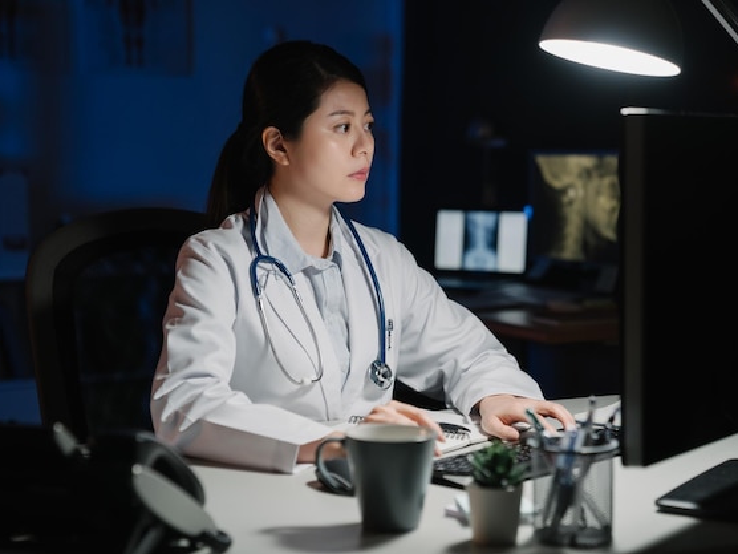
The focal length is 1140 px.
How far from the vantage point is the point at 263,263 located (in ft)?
5.98

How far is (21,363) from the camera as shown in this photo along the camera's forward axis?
4.18 metres

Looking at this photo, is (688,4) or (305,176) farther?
(688,4)

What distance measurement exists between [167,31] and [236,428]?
10.9 ft

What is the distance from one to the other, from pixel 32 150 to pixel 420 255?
1.62 meters

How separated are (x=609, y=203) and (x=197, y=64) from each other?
5.90 feet

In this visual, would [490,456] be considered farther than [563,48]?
No

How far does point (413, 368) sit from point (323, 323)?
0.24 meters

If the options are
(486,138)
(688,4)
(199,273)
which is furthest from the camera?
(486,138)

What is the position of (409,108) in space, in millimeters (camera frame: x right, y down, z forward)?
(168, -701, 4761)

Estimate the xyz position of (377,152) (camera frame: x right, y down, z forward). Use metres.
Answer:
(0.04, -0.54, 4.95)

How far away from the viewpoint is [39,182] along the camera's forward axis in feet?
14.2

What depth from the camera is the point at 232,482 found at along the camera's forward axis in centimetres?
137

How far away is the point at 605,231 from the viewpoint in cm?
377

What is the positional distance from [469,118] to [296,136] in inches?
108

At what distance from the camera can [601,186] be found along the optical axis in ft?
12.3

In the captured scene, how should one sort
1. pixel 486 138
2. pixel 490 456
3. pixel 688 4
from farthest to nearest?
pixel 486 138 > pixel 688 4 > pixel 490 456

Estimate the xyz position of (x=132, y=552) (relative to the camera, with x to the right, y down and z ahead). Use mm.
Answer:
(-212, 246, 1027)

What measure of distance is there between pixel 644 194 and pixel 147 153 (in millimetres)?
3648

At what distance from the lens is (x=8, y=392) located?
4.11 metres

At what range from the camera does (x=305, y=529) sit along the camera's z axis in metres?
1.19

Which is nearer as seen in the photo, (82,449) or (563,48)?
(82,449)

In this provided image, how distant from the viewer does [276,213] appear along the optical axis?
1889 mm
